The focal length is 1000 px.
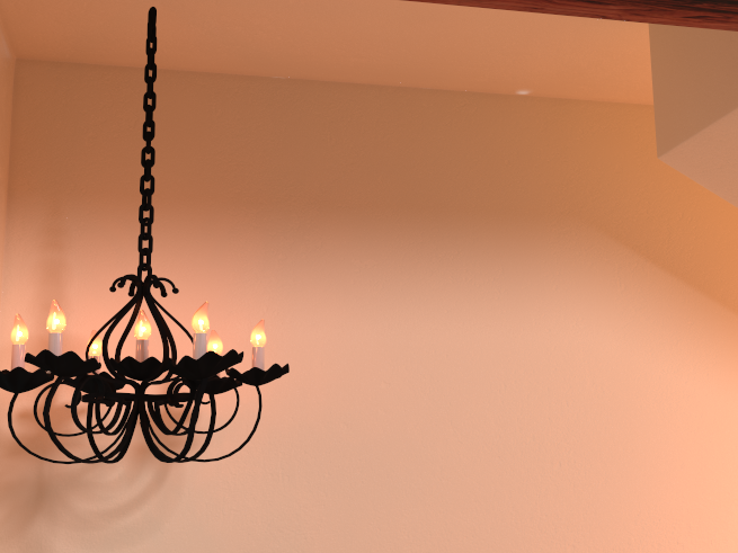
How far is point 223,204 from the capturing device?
2.67 metres

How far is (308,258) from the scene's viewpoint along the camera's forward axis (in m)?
2.68

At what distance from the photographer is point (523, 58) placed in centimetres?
267

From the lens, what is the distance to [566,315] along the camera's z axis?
2783 mm

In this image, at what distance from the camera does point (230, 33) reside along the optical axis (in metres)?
2.52

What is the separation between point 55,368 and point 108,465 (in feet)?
2.20

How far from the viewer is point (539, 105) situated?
292 cm

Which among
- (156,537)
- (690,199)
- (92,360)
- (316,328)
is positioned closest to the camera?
(92,360)

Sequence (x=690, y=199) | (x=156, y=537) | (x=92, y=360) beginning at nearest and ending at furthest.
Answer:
(x=92, y=360) < (x=156, y=537) < (x=690, y=199)

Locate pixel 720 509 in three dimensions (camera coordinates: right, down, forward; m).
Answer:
(0.99, 0.66, 2.76)

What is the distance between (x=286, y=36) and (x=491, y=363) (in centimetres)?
101

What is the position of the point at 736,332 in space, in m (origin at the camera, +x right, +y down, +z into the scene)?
(1.07, 0.16, 2.87)

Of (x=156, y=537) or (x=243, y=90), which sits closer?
(x=156, y=537)

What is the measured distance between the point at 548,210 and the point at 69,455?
153 centimetres

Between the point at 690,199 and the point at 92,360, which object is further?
the point at 690,199

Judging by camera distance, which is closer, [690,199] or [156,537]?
[156,537]

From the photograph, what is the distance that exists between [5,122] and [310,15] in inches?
31.8

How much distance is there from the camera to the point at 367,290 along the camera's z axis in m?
2.69

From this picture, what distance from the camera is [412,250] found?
8.98 ft

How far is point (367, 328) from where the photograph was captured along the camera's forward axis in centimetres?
266

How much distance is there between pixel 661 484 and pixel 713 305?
21.6 inches

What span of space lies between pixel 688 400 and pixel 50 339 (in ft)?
5.83

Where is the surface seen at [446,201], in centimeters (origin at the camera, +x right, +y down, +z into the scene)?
(22, -21, 279)
